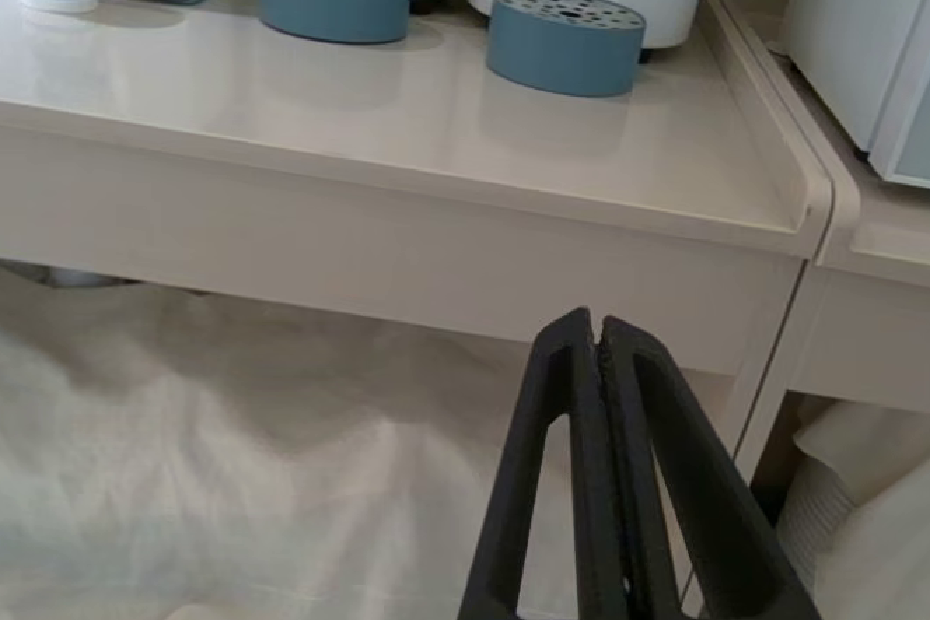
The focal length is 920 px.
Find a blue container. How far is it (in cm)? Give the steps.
Position in the image: (563, 45)
Opposite edges: (490, 29), (640, 56)
Size in the image = √((640 − 490)² + (56 − 29)²) = 152 px
Actual size ≈ 11.3 cm
Distance from the camera = focal length × actual size / size in the image = 920 × 11.3 / 152 = 68.4 cm
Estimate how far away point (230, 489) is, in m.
0.777
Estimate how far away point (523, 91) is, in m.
0.667
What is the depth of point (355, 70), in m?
0.645
